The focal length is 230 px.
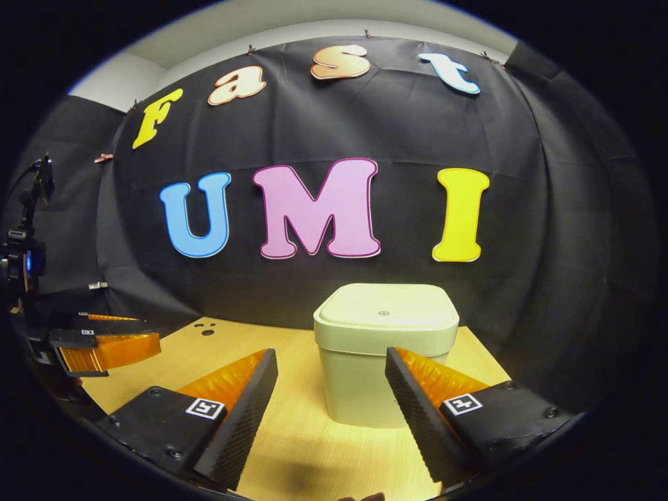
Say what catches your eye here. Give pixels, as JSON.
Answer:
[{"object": "dark stand", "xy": [25, 250]}]

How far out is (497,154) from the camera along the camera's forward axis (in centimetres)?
46.9

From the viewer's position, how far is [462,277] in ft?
1.97

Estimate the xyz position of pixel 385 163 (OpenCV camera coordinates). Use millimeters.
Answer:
(136, -260, 542)

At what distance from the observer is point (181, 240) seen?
650mm

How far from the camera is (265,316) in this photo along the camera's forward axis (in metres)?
0.77

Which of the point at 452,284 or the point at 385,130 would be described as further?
the point at 452,284

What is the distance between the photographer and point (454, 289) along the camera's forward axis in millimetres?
617

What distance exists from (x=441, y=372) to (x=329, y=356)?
218mm

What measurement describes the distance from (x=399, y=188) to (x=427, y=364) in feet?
1.74

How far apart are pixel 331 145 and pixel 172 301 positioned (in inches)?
37.34

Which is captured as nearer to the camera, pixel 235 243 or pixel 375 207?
pixel 375 207

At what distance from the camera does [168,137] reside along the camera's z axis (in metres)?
0.55

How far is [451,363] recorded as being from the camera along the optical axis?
0.50 metres

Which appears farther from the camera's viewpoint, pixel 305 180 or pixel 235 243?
pixel 235 243

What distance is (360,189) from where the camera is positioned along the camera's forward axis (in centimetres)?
56.7

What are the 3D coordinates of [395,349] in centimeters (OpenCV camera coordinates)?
(4.3, 7.8, 13.7)

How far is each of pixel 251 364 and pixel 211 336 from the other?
76.9 centimetres
